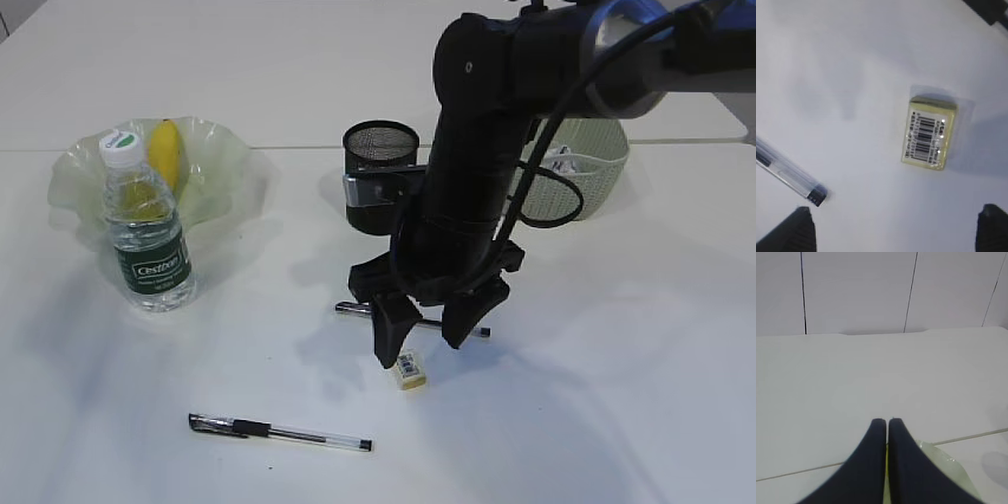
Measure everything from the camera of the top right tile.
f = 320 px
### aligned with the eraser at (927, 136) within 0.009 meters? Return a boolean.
false

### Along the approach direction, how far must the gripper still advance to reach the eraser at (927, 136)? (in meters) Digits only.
0.042

